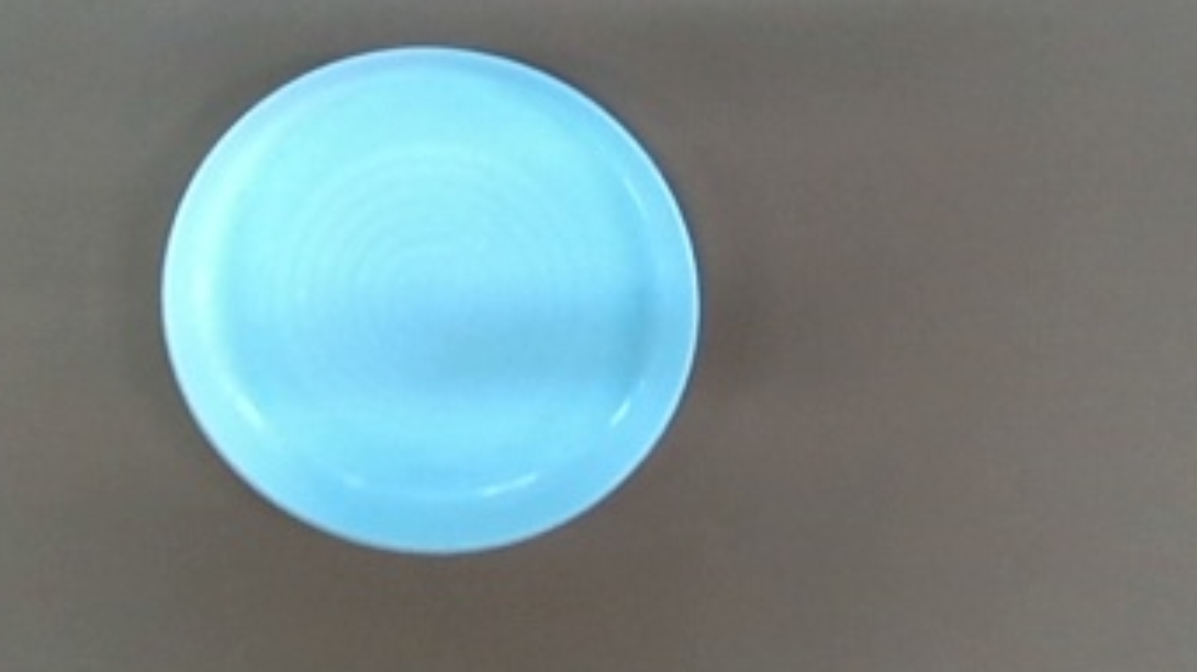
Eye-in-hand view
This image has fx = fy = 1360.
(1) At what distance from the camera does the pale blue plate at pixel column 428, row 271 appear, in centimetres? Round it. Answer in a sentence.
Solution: It's roughly 48cm from the lens.
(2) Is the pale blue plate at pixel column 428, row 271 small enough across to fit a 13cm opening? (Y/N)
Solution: N
